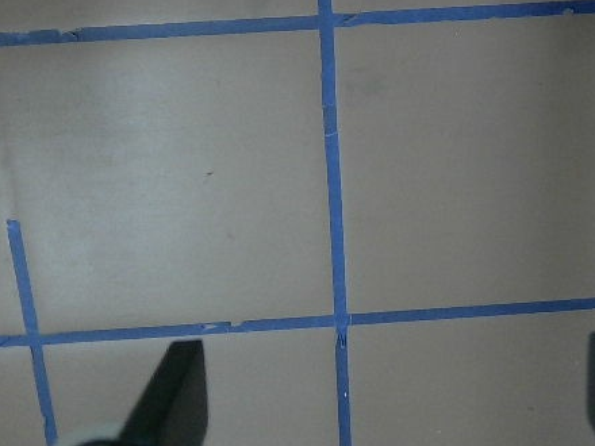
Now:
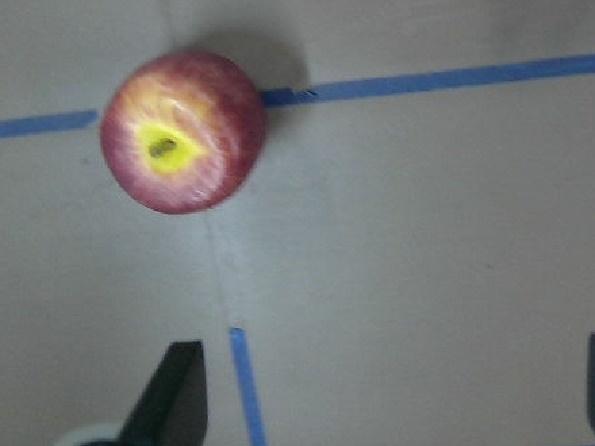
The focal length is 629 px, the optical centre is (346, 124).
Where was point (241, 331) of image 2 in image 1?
[16, 222]
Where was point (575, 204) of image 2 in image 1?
[273, 128]
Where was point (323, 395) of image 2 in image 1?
[85, 276]
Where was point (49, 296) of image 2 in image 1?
out of view
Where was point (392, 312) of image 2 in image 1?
[139, 209]
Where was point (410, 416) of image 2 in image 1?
[154, 294]
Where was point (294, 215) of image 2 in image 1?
[61, 129]
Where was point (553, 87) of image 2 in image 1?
[255, 39]
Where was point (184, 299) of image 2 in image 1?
out of view
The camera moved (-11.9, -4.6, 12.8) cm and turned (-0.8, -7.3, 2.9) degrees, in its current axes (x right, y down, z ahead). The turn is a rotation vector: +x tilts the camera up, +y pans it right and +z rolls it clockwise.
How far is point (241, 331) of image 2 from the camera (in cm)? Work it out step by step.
Same point in image 1: (16, 222)
Lens distortion: small
With the camera's turn undone = (16, 222) rotated by (0.8, 7.3, -2.9) degrees = (118, 222)
Disparity in x = 118 - 241 = -123 px
Pixels from centre = 118 - 346 = -228 px
Depth = (focal length * move right - pixels from centre * move ahead) / disparity = (629 * (-11.9) - (-228) * 12.8) / (-123) = (-7485.1 - (-2918.4)) / (-123) = -4566.7 / (-123) = 37.1 cm
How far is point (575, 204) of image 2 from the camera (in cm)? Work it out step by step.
Same point in image 1: (273, 128)
Lens distortion: small
With the camera's turn undone = (273, 128) rotated by (0.8, 7.3, -2.9) degrees = (354, 121)
Disparity in x = 354 - 575 = -221 px
Pixels from centre = 354 - 346 = 8 px
Depth = (focal length * move right - pixels from centre * move ahead) / disparity = (629 * (-11.9) - 8 * 12.8) / (-221) = (-7485.1 - 102.4) / (-221) = -7587.5 / (-221) = 34.3 cm
